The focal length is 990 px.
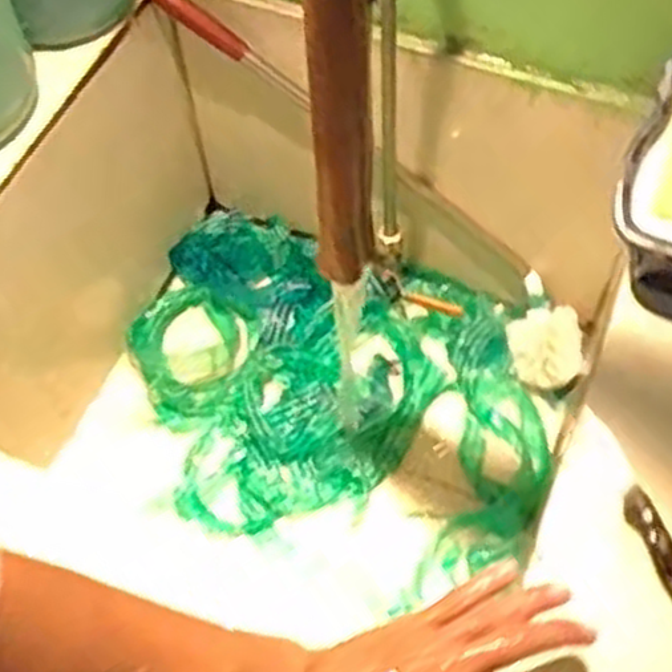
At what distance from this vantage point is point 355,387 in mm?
1121

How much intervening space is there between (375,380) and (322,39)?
23.34 inches

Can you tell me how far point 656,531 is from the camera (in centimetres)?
64.7

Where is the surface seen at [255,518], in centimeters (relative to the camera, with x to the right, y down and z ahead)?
(-8.4, 19.2, 106.0)

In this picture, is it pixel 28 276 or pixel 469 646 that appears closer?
pixel 469 646

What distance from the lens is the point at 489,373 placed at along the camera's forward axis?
43.97 inches

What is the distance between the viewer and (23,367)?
44.80 inches

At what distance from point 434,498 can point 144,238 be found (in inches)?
17.24

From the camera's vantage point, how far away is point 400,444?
110.1cm

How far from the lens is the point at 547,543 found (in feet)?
2.17

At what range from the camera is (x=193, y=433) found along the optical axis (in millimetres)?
1121

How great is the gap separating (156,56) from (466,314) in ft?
1.45

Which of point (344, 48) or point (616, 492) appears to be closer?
point (344, 48)

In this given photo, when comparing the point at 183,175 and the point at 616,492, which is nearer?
the point at 616,492

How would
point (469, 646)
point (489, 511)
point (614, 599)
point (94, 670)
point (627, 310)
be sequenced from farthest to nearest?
point (489, 511), point (627, 310), point (614, 599), point (469, 646), point (94, 670)

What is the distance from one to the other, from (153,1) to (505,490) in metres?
0.61

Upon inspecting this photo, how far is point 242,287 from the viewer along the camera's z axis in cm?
121.8

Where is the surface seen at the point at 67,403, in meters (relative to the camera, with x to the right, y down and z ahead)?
(-0.320, 0.079, 1.192)

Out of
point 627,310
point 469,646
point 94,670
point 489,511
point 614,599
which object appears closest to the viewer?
point 94,670

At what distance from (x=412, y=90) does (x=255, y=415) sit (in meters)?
0.40

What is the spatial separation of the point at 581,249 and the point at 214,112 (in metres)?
0.45

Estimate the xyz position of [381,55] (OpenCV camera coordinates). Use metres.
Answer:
(0.039, -0.236, 0.822)

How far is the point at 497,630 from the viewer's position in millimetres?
556
